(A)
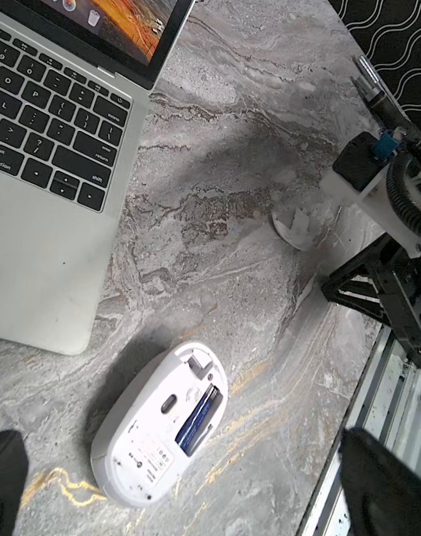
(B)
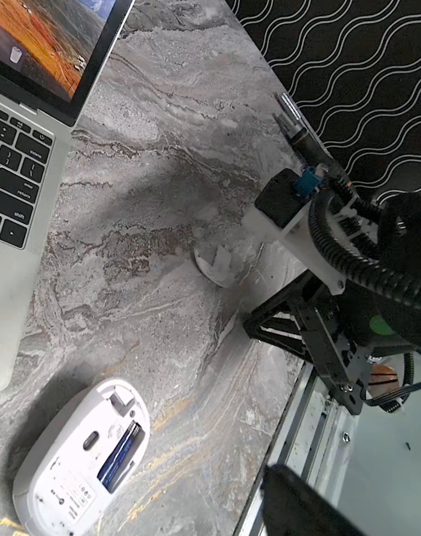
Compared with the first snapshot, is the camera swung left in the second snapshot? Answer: no
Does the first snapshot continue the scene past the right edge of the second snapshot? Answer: no
